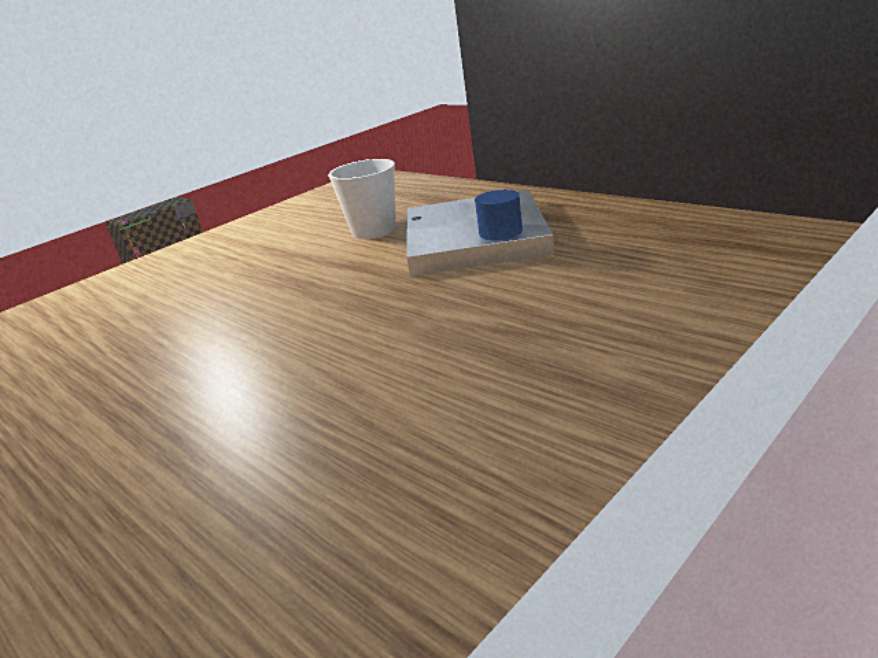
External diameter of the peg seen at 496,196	5 cm
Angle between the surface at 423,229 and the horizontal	0 degrees
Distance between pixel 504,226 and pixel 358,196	22 cm
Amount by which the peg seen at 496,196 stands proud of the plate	4 cm
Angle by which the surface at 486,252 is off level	89 degrees
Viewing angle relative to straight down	62 degrees
